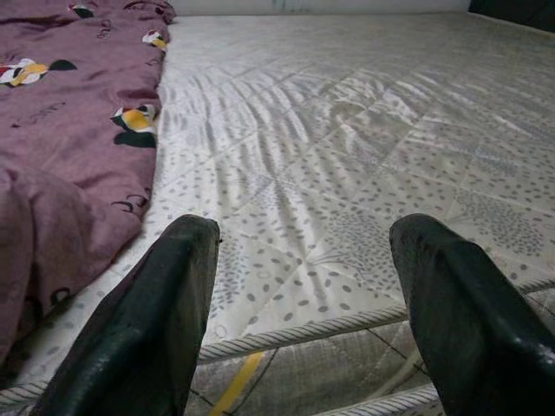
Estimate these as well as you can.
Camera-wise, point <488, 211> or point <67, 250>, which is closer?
Pretty sure it's point <67, 250>.

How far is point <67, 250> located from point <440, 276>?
I get 28.8 cm.

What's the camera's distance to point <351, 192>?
Its depth is about 40.7 cm.

